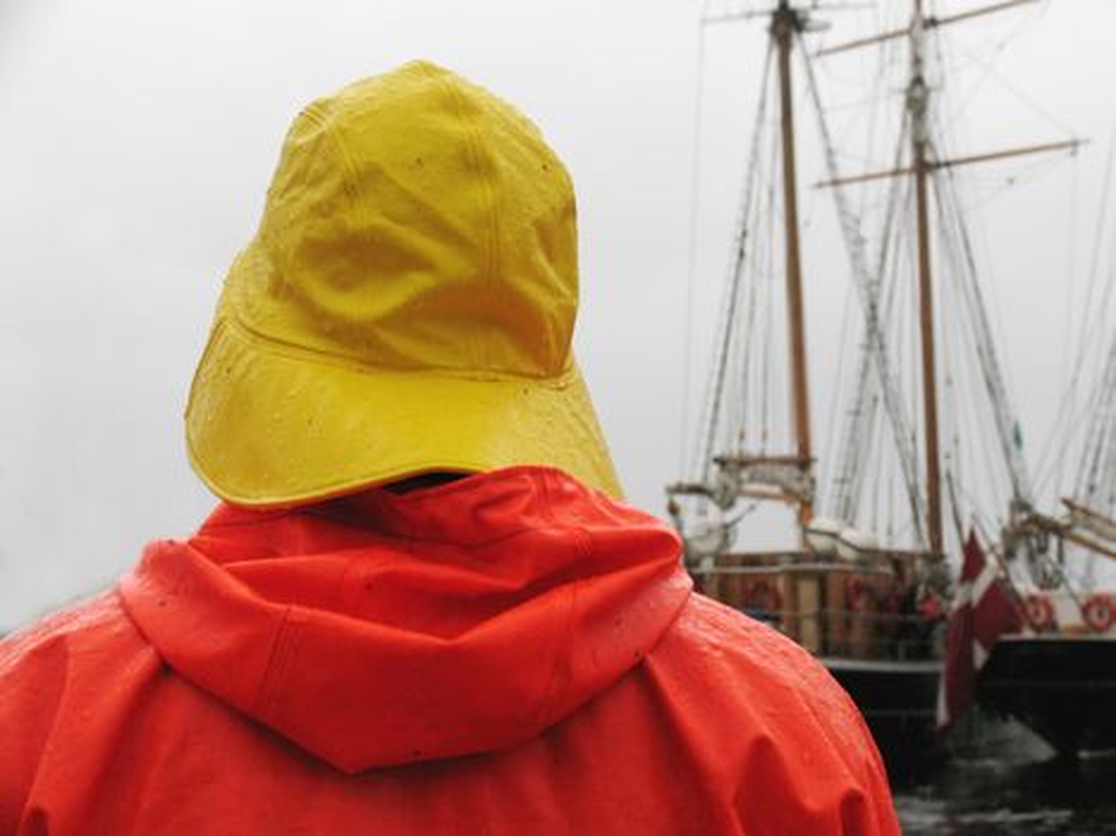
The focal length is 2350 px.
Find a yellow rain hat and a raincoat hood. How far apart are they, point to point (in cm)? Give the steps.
Yellow rain hat: pixel (397, 302), depth ≈ 150.7 cm
Raincoat hood: pixel (412, 615), depth ≈ 146.5 cm
Difference across the image ≈ 19.7 cm
Depth difference = 150.7 - 146.5 = 4.2 cm
Total distance = sqrt(difference across the image^2 + depth difference^2) = sqrt(19.7^2 + 4.2^2) = 20.1 cm
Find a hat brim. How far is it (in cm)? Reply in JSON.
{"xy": [373, 423], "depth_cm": 150.9}
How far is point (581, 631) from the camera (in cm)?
149.1
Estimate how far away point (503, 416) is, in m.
1.55
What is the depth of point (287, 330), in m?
1.56
